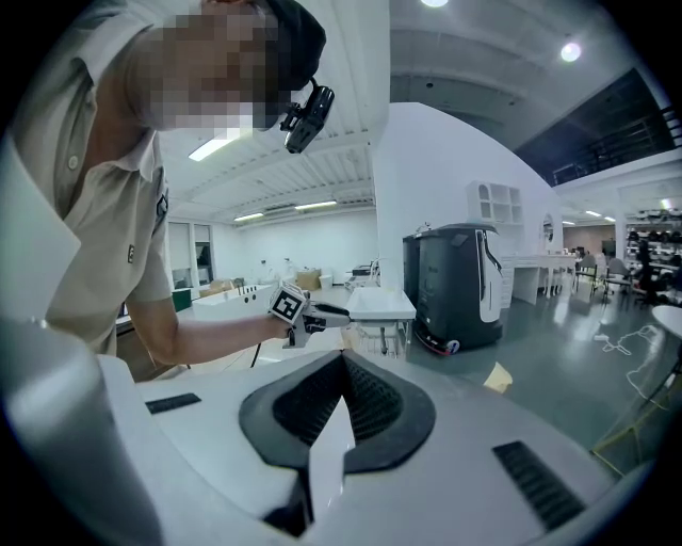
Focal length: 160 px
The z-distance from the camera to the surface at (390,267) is 166.3 cm.
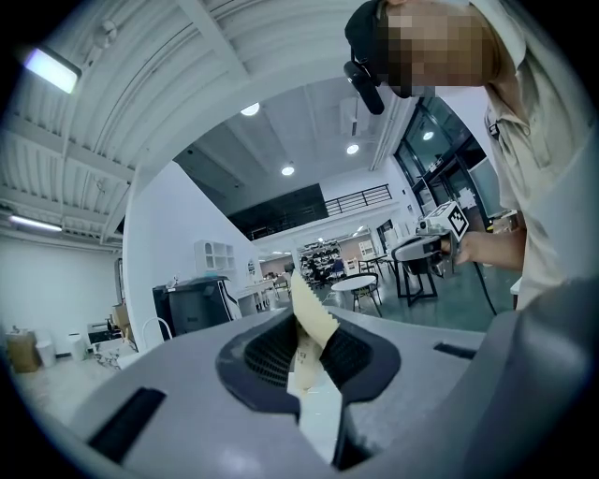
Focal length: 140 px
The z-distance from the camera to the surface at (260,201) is 722.0 cm.
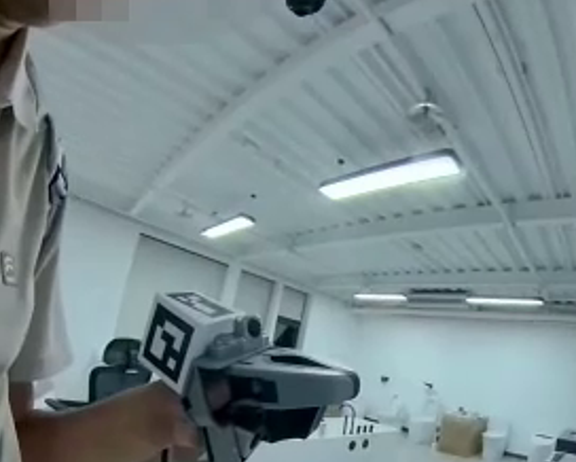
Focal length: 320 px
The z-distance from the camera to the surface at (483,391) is 435.9 cm.
